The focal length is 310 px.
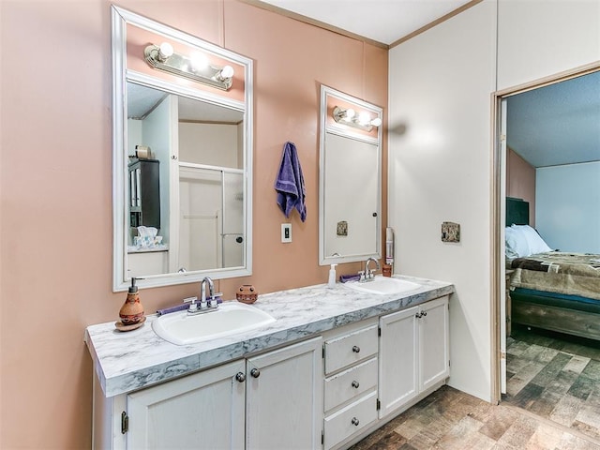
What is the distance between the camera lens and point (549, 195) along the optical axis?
488 centimetres

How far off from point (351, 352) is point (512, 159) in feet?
14.0

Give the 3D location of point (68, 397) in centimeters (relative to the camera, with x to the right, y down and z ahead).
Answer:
(-102, 76, 136)

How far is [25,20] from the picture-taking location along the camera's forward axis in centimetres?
128

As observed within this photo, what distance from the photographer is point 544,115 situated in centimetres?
333

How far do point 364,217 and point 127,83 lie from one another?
6.05 feet

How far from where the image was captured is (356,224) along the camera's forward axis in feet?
8.21

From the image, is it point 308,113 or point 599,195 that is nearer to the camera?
point 308,113

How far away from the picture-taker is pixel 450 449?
1.70 meters

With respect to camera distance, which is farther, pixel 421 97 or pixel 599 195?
pixel 599 195

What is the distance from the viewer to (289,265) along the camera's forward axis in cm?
210

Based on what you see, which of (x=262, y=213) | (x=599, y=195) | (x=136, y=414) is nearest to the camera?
(x=136, y=414)

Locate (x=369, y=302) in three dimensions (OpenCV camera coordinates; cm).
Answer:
(41, 45, 179)

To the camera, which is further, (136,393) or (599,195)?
(599,195)

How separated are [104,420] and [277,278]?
1.13m

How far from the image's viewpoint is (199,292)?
1729 mm

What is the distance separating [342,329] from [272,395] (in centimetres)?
48

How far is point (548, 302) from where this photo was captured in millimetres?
3168

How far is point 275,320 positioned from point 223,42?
1.60 m

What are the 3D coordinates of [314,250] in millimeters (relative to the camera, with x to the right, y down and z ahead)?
(105, 187, 2234)

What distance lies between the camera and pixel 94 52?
55.9 inches

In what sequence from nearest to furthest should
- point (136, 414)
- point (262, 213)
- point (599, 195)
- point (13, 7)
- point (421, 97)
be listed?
1. point (136, 414)
2. point (13, 7)
3. point (262, 213)
4. point (421, 97)
5. point (599, 195)

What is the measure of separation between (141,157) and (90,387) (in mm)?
1096
